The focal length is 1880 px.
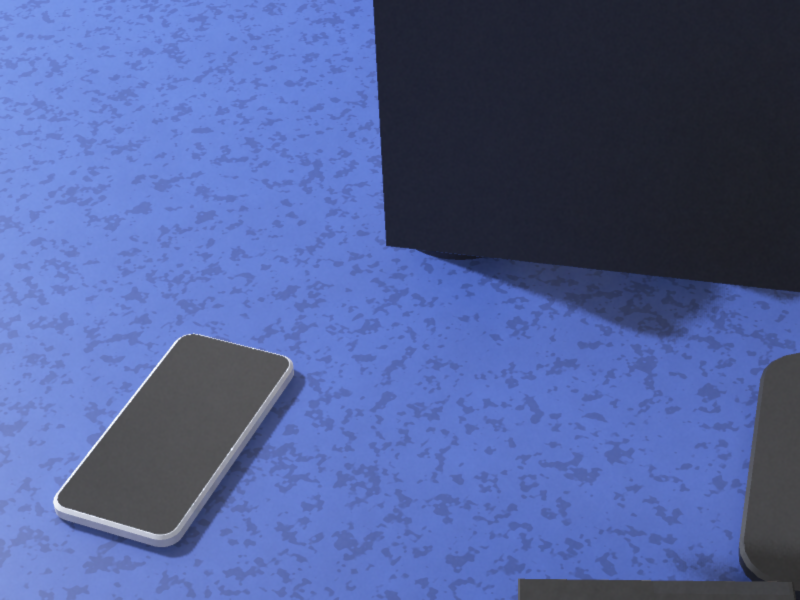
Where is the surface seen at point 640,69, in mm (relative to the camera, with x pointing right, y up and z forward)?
(103, 99, 805)

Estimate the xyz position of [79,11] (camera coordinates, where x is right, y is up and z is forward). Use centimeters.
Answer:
(-22.5, 20.2, 131.9)

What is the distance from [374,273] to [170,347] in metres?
0.127

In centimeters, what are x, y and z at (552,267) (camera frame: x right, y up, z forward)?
(8.7, 1.9, 107.2)

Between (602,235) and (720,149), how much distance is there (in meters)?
0.074

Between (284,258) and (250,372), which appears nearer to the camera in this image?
(250,372)

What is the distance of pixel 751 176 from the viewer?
0.826 meters

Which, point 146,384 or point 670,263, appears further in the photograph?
point 146,384

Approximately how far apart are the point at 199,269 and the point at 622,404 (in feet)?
0.865

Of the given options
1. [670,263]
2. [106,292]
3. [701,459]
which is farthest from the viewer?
[106,292]

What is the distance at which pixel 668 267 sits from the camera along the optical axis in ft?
2.848

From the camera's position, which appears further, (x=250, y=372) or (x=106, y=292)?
(x=106, y=292)

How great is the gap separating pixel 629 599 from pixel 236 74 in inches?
22.80

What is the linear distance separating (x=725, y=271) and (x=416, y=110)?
0.525 ft

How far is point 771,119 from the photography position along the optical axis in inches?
31.73

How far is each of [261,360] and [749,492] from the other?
26.8 centimetres

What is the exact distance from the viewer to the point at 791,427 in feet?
3.106

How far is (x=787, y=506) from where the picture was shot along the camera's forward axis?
0.904 meters

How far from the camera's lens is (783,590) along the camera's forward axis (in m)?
0.778

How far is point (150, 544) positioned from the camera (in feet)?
2.991

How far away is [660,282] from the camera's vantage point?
105.7cm

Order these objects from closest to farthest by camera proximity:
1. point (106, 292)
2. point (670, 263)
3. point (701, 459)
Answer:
1. point (670, 263)
2. point (701, 459)
3. point (106, 292)

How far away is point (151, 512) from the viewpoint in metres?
0.920
